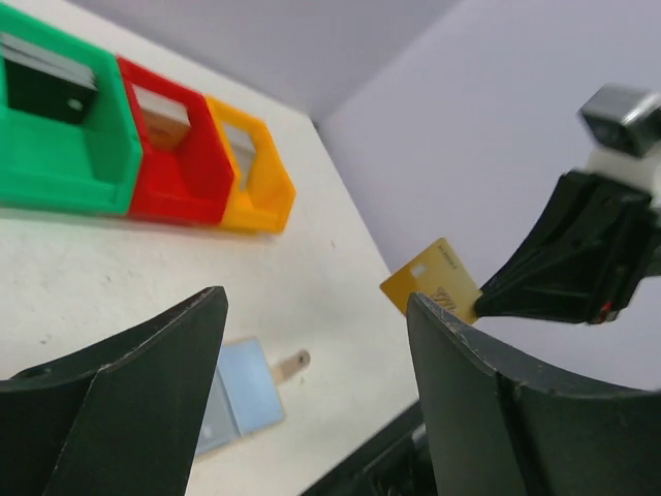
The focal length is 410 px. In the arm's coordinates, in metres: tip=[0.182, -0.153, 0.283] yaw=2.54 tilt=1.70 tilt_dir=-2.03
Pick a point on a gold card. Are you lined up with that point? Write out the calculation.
Gold card: pixel (437, 274)
Going straight down, the gripper lands at: (24, 484)
Error right in the picture ≈ 0.105 m
Error up in the picture ≈ 0.094 m
Picture right, in the arm's axes = (cos(yaw), sin(yaw)) = (cos(2.54), sin(2.54)) = (-0.824, 0.566)
Picture up, in the arm's axes = (-sin(yaw), cos(yaw)) = (-0.566, -0.824)
Move = error right * picture right + error up * picture up = 0.105 * (-0.824, 0.566) + 0.094 * (-0.566, -0.824) = (-0.140, -0.018) m
New position = tip + move = (0.182, -0.153) + (-0.140, -0.018) = (0.042, -0.171) m
Length of the move = sqrt((-0.140)^2 + (-0.018)^2) = 0.141 m
Lined up (within 0.02 m)? 0.141 >= 0.02, so no
